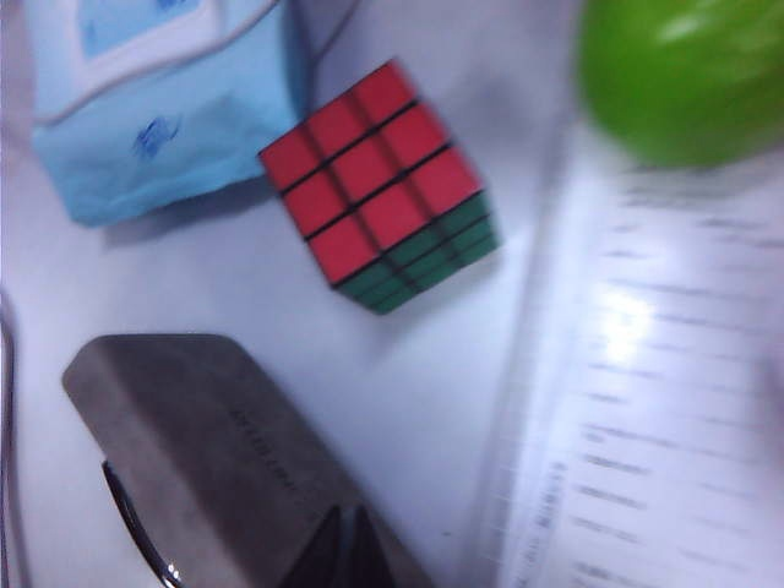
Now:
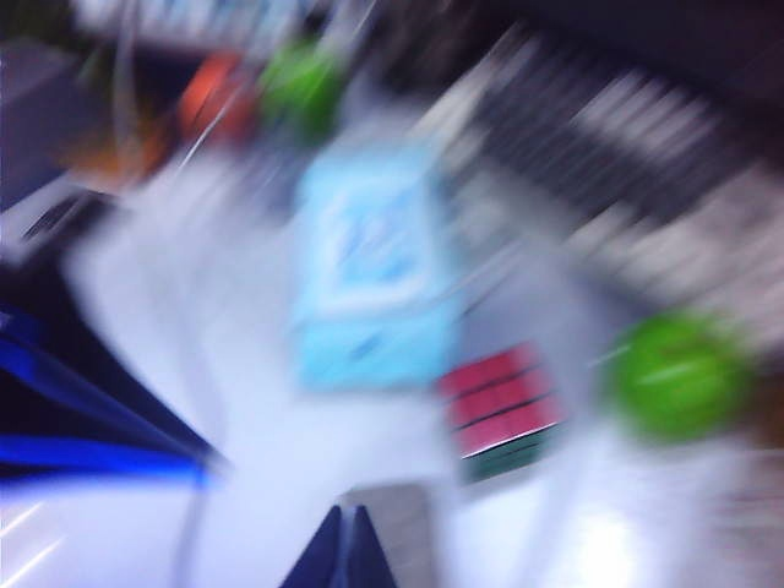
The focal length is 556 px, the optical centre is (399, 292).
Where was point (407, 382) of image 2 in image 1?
[247, 189]
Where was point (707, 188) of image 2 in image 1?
out of view
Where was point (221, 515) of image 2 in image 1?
[35, 443]
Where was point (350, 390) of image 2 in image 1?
[171, 222]
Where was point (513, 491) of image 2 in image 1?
[436, 320]
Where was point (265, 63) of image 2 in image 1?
out of view
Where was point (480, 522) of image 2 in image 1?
[392, 378]
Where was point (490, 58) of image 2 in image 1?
out of view
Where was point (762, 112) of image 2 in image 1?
out of view
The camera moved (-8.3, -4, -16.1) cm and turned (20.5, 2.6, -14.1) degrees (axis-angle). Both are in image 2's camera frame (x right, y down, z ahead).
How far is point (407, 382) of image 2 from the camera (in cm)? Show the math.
Same point in image 1: (247, 189)
Lens distortion: small
With the camera's turn undone = (247, 189) rotated by (-20.5, -2.6, 14.1) degrees = (227, 351)
Parallax in x = 227 - 407 = -180 px
Pixels from centre = 227 - 399 = -172 px
Depth = (focal length * move right - pixels from centre * move ahead) / parallax = (556 * (-8.3) - (-172) * (-16.1)) / (-180) = (-4614.8 - 2769.2) / (-180) = -7384 / (-180) = 41.0 cm
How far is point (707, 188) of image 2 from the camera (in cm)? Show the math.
Same point in image 1: out of view, so can't triangulate
Depth ≈ 41.3 cm
